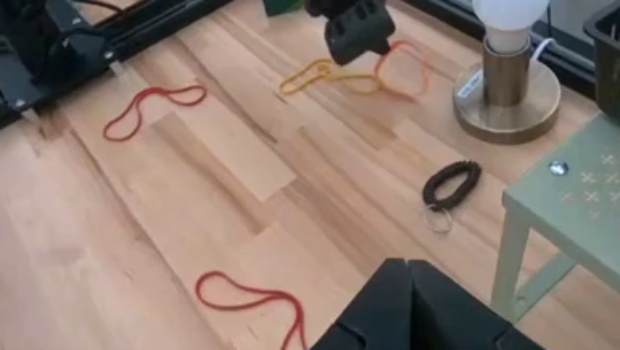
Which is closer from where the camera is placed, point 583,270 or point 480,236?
point 583,270

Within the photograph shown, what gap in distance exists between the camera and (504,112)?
454 mm

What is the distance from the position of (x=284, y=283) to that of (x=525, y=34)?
273mm

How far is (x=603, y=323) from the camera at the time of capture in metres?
0.336

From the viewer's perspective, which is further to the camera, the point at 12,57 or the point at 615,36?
the point at 12,57

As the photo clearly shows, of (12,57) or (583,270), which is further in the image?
(12,57)

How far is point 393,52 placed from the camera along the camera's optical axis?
0.571m

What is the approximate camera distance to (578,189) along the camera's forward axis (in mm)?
236

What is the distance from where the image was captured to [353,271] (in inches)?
16.04

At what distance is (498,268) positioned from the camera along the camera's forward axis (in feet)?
0.969

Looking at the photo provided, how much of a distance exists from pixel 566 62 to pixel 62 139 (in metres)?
0.528

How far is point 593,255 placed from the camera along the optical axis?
21.3 cm

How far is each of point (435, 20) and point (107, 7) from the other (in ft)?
1.413

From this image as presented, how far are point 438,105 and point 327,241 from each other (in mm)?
181

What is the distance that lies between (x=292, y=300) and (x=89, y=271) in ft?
0.611

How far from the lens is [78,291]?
454 mm

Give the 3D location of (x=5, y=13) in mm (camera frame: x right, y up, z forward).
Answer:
(-307, 163, 564)

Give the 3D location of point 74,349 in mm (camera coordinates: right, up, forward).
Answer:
(-181, -135, 418)

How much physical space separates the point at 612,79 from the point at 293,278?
0.271m

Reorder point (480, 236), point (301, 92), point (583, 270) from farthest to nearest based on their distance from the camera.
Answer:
point (301, 92)
point (480, 236)
point (583, 270)

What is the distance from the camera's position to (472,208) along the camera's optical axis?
41.9 cm

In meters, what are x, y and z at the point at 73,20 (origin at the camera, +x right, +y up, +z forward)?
(-0.291, 0.192, 0.682)

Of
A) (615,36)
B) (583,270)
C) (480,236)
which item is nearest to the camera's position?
(615,36)
